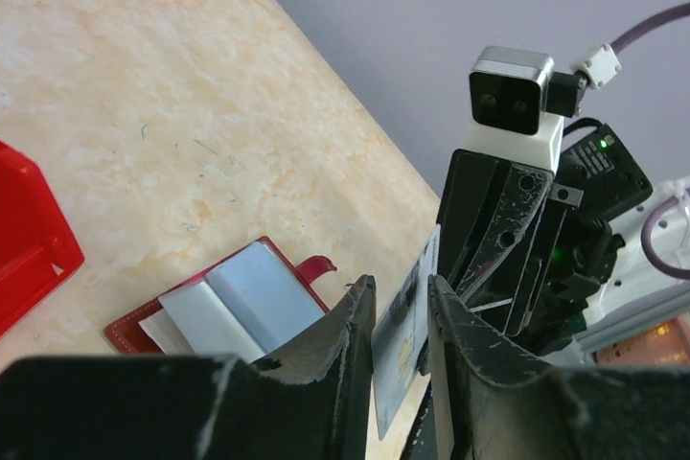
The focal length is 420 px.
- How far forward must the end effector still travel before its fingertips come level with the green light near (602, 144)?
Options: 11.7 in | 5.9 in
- 5.9 in
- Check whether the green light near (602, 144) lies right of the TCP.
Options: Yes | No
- Yes
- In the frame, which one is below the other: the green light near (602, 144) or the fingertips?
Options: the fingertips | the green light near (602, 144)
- the fingertips
